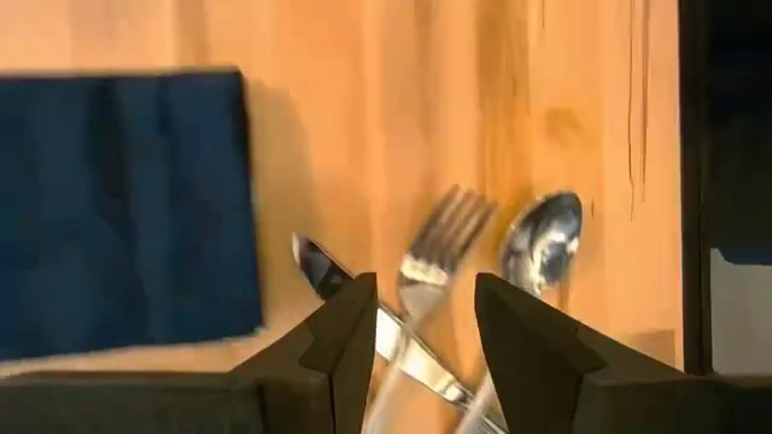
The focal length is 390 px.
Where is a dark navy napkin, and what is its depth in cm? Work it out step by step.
Position in the image: (129, 265)
Edge pixels: (124, 76), (130, 343)
Apparent size = √((130 - 124)² + (343 - 76)²) = 267 px
Actual size ≈ 11.7 cm
Distance from the camera = focal length · actual size / apparent size = 390 · 11.7 / 267 = 17.1 cm
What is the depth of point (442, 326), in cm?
20.6
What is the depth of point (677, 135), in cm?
23.1
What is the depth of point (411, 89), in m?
0.20
